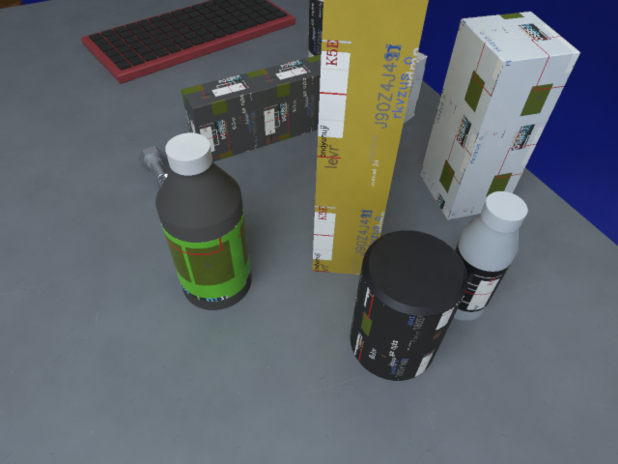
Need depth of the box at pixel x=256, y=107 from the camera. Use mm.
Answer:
536 millimetres
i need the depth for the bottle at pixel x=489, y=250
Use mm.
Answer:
359 millimetres
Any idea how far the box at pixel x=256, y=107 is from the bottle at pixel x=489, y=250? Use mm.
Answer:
305 millimetres
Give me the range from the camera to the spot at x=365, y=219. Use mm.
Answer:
400 millimetres
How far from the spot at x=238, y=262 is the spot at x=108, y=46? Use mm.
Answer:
472 millimetres
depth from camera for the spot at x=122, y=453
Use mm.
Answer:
353 millimetres
